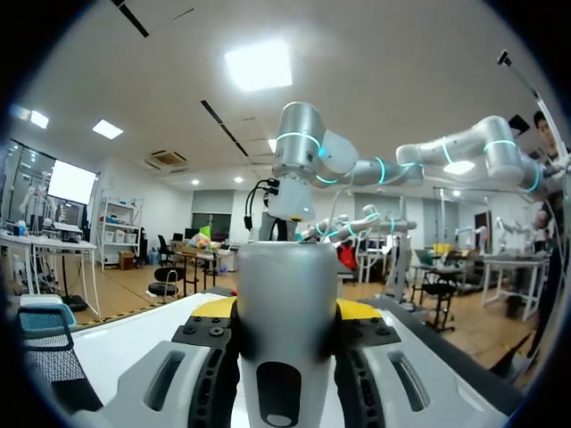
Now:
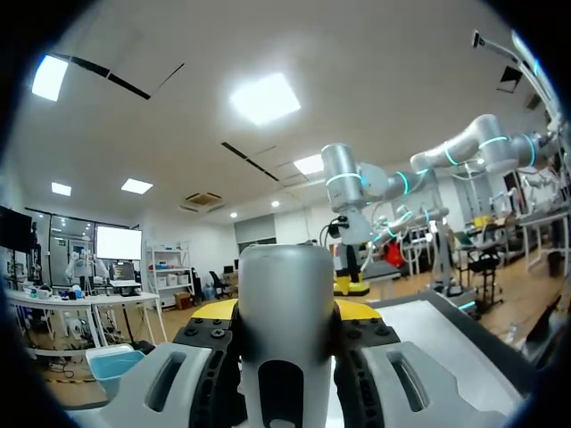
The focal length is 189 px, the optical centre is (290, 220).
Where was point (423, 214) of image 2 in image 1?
[389, 222]
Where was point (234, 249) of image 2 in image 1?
[188, 217]
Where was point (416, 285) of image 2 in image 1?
[363, 293]
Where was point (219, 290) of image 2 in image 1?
[164, 256]
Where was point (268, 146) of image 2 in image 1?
[247, 116]
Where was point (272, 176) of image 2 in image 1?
[242, 150]
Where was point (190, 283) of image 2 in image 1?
[136, 244]
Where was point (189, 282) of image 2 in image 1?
[136, 242]
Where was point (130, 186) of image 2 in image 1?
[101, 128]
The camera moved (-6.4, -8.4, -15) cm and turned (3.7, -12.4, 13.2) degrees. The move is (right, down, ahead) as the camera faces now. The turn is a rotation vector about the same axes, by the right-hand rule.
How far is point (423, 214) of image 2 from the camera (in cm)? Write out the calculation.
In image 1: (389, 222)
Lens distortion: too large to triangulate
Depth by eye ≈ 158.4 cm
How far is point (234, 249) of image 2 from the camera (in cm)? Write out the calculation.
In image 1: (188, 217)
Lens distortion: too large to triangulate
Depth by eye ≈ 627.6 cm
